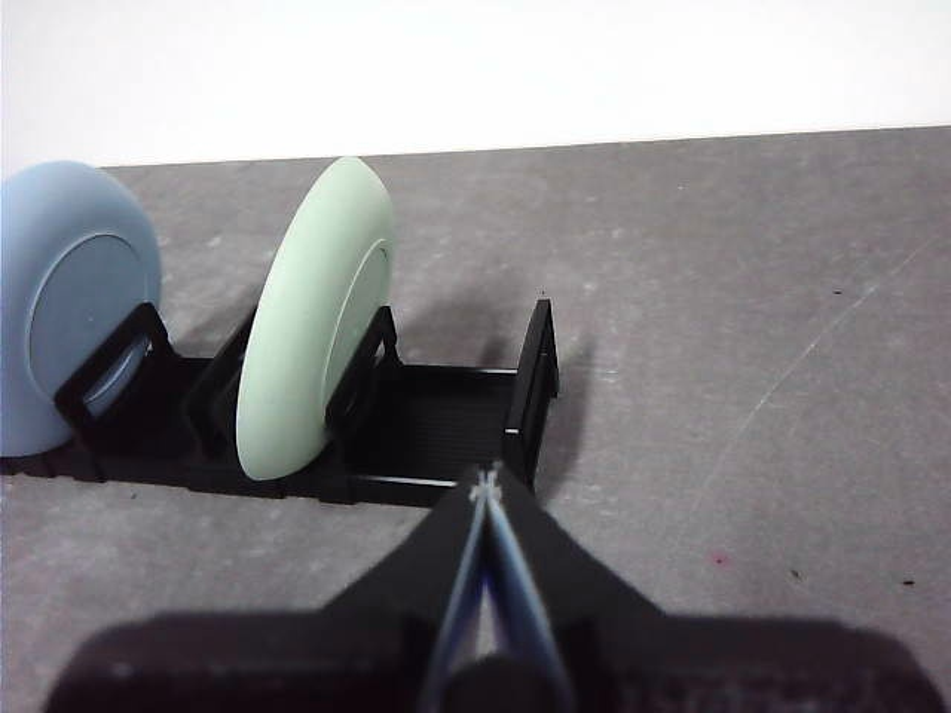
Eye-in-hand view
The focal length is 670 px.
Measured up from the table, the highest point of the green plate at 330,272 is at 7 in.
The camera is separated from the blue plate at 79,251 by 16 in.
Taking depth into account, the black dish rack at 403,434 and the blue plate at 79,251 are 9 in apart.
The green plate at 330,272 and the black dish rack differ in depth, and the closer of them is the green plate.
